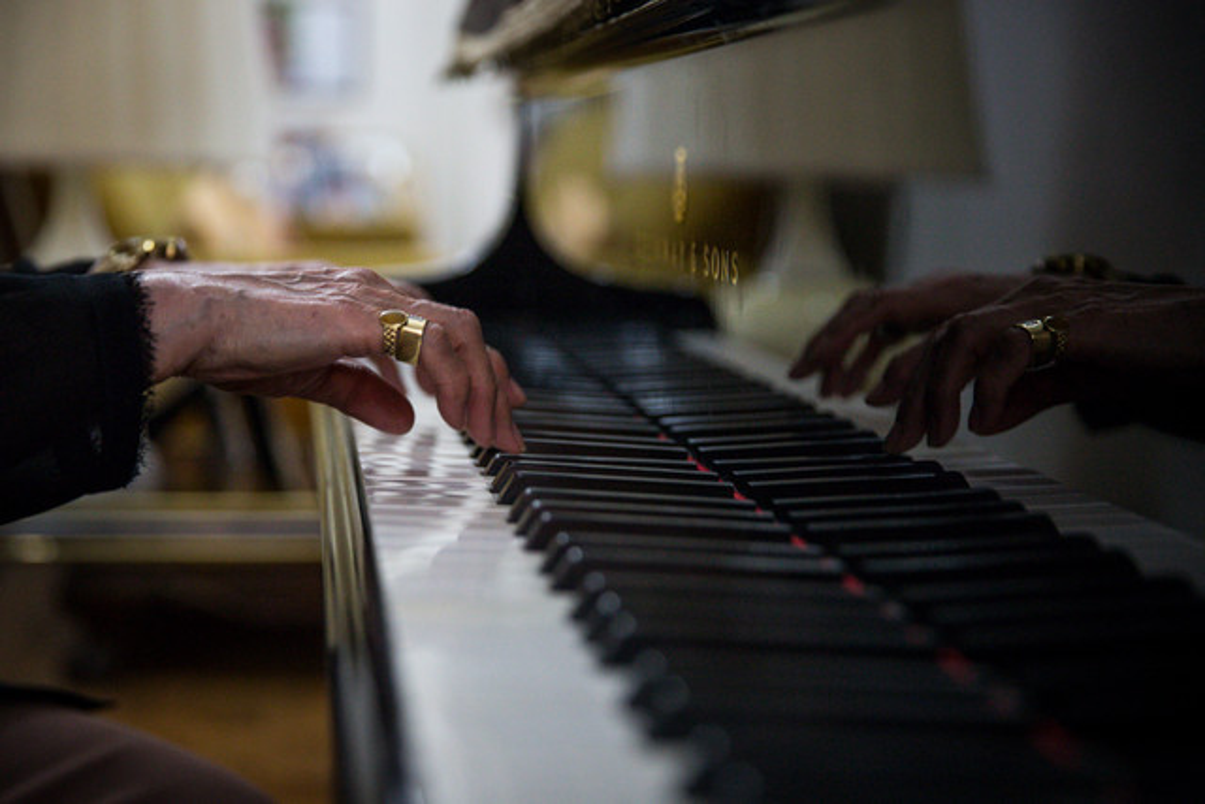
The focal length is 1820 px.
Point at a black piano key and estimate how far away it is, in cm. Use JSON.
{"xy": [818, 707], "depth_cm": 40.2}
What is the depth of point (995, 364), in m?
0.535
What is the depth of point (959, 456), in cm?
56.5
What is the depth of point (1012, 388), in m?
0.551
